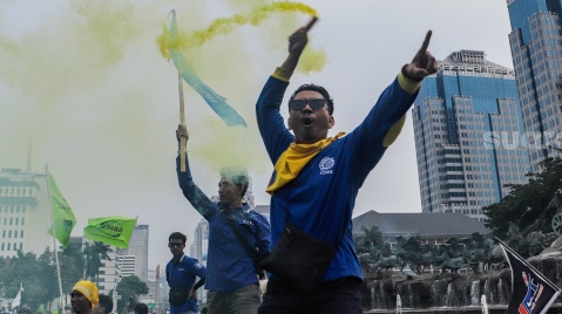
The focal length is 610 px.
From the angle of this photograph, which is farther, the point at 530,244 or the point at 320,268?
the point at 530,244

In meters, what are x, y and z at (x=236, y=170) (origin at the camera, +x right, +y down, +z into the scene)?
(-0.44, 0.13, 6.06)

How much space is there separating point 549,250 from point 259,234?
19268 millimetres

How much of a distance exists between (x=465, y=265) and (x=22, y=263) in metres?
48.6

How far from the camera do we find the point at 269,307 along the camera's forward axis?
282 centimetres

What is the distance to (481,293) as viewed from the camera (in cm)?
2456

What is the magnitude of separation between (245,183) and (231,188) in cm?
26

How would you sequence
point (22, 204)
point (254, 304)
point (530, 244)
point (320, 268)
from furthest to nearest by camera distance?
point (22, 204)
point (530, 244)
point (254, 304)
point (320, 268)

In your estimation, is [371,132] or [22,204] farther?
[22,204]

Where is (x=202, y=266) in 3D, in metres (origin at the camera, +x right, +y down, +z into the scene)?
(-1.02, 1.42, 7.94)

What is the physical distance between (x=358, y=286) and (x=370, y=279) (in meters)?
31.4

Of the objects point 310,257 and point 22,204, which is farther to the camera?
point 22,204

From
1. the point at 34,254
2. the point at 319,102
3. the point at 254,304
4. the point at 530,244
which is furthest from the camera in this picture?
the point at 34,254

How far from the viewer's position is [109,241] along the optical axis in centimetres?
1423

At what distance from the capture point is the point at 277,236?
9.72 feet

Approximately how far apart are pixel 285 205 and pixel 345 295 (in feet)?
1.72

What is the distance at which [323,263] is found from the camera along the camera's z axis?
8.74 ft

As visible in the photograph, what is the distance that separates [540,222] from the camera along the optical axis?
39.5 meters

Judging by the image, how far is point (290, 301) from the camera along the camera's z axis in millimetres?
2744

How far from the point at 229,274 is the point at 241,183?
3.33 feet

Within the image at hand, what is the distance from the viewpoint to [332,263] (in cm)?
273

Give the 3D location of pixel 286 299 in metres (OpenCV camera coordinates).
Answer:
(0.03, 0.64, 2.76)

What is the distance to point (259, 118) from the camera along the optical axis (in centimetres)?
356
